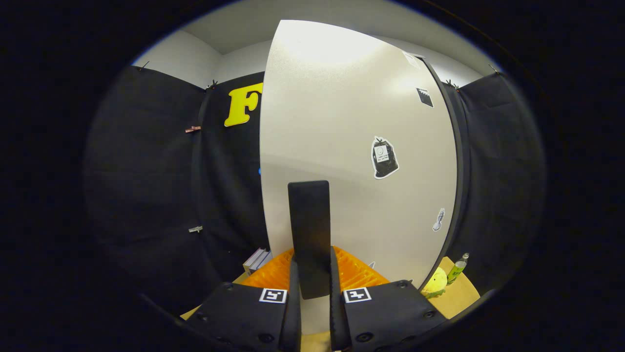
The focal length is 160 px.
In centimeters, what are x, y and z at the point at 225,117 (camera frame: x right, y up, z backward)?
(-54.3, 44.8, -77.2)

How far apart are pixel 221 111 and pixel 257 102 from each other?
25.3 centimetres

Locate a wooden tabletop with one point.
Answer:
(461, 296)

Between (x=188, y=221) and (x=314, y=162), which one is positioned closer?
(x=314, y=162)

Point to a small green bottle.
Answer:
(458, 267)

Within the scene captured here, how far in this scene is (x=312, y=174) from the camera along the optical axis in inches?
5.79

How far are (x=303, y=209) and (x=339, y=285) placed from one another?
6.6cm

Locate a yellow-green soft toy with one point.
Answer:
[434,284]

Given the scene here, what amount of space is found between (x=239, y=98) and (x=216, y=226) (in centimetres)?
89.1

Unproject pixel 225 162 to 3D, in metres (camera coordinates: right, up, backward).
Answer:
(-0.508, 0.127, -0.784)

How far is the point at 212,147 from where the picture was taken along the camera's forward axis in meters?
0.776

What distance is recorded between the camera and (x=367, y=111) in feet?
0.493

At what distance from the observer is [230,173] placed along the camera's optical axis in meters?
0.787

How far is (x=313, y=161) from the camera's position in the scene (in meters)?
0.147

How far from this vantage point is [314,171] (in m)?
0.147

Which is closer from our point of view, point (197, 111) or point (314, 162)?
point (314, 162)

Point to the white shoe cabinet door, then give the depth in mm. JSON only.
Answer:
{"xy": [351, 146], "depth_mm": 151}

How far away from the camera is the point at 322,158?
0.148 metres

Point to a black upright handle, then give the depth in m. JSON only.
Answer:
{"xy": [309, 230], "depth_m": 0.114}

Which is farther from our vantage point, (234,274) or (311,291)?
(234,274)

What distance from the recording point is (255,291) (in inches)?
2.50

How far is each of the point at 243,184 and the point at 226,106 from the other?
57.8 centimetres
